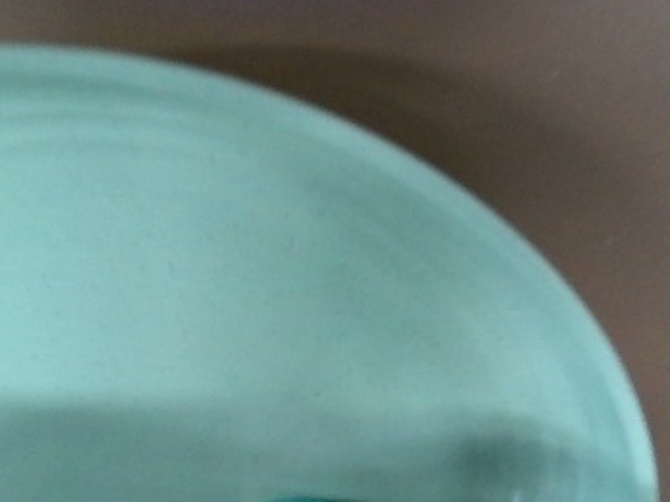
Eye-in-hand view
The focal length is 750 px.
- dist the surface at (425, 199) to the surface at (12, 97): 2.4 inches
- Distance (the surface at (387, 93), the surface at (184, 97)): 1.3 inches
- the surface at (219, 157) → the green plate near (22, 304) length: 1.9 inches
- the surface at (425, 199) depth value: 4.3 inches
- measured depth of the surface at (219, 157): 4.7 inches
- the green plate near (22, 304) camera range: 5.3 inches
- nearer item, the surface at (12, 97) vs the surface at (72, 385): The surface at (12, 97)
